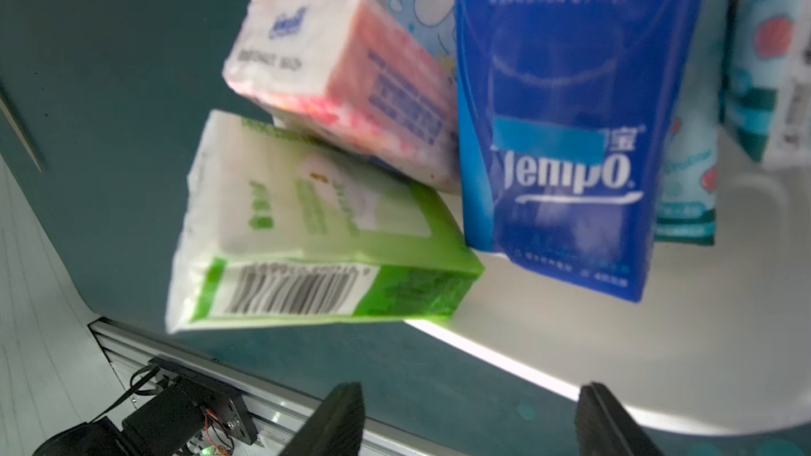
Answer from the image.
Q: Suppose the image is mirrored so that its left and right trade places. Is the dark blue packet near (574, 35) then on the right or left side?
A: left
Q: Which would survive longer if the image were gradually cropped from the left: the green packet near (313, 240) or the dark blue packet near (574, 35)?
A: the dark blue packet
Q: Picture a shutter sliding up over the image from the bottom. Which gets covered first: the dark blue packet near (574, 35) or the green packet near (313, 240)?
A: the green packet
